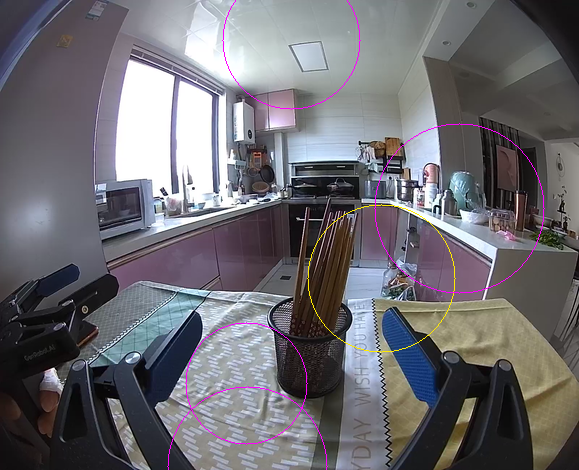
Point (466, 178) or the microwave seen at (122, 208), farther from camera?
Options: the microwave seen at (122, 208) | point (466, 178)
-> point (466, 178)
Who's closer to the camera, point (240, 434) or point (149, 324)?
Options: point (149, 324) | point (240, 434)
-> point (240, 434)
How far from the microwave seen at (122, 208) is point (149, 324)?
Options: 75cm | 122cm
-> 75cm
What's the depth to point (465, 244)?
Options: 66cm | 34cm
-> 66cm
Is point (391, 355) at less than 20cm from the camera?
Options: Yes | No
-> No
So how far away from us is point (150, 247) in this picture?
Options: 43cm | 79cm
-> 79cm
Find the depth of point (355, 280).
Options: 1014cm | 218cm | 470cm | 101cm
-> 218cm
